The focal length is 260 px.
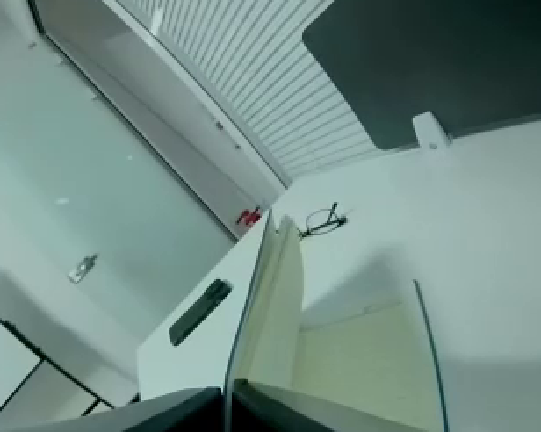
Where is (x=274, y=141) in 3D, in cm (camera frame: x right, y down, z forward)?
(1.4, -20.5, 72.7)

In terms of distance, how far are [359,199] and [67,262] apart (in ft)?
5.08

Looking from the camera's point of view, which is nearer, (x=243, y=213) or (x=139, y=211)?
(x=139, y=211)

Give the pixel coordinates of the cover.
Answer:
(246, 331)

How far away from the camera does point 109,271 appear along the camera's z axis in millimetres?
1347

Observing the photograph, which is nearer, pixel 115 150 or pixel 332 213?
pixel 332 213

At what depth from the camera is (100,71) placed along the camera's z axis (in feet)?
5.10

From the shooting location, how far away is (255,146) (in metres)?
0.77

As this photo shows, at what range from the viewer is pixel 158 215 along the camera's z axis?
1508mm

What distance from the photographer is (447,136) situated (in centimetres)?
35.5

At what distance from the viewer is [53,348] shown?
50.79 inches

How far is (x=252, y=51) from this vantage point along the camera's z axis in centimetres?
54.4

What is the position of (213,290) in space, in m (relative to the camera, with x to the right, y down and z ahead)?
(-0.105, 0.140, 0.475)

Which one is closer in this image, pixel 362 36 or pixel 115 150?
pixel 362 36

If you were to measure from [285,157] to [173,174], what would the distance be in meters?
1.04

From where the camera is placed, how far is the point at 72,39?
1.48 m

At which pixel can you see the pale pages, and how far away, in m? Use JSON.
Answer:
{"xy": [369, 350], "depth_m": 0.199}

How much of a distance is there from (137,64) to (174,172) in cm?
97.3

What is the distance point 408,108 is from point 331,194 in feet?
0.67
